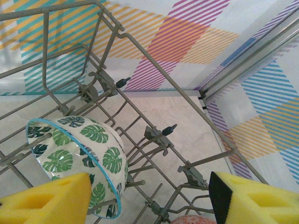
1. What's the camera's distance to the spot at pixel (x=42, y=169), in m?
0.24 metres
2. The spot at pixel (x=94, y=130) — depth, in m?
0.16 metres
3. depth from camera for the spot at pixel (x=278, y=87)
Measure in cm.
38 centimetres
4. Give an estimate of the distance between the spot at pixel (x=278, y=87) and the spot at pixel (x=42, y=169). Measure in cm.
46 centimetres
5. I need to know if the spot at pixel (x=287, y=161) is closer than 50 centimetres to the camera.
yes
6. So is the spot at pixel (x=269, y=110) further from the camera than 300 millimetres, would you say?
yes
